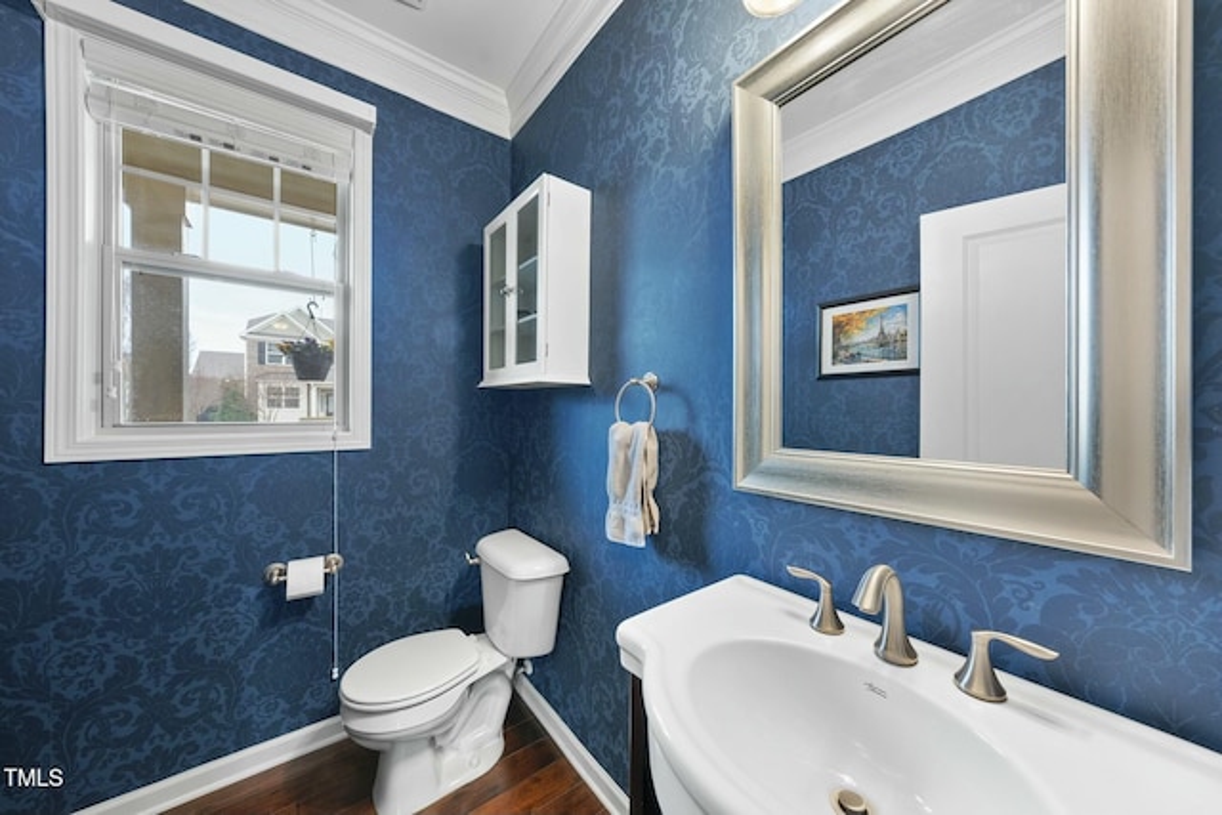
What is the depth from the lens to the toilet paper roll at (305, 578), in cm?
144.3
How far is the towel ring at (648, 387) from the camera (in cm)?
117.4
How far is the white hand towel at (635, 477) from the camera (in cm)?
111.6
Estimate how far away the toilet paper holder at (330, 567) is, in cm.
145.3
